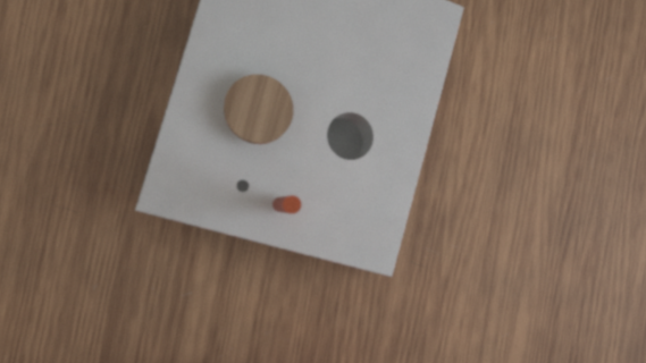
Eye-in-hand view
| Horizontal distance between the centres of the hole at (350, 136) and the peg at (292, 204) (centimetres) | 4.8 |
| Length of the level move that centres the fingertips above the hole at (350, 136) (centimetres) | 8.4 |
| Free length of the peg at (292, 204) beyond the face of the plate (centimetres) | 4.5 |
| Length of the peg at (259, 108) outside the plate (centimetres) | 0.7 |
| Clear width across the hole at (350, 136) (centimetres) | 2.4 |
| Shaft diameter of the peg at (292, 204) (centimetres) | 0.7 |
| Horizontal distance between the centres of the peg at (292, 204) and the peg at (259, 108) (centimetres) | 4.5 |
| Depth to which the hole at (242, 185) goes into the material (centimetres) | 0.5 |
